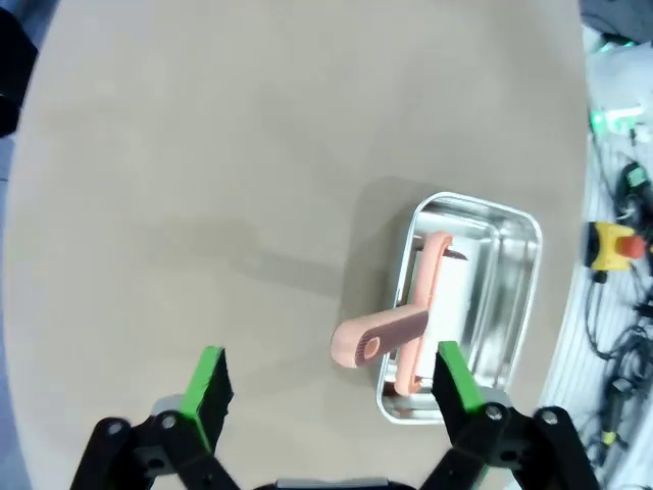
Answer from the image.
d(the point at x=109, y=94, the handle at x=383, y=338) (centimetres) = 28.5
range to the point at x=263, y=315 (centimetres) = 29.8
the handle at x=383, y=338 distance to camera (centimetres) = 20.8
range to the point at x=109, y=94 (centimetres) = 25.5
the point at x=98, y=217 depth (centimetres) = 26.5
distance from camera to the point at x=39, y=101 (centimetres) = 24.1
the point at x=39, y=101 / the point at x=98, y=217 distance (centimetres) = 13.0
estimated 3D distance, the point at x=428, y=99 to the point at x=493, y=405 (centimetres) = 28.0
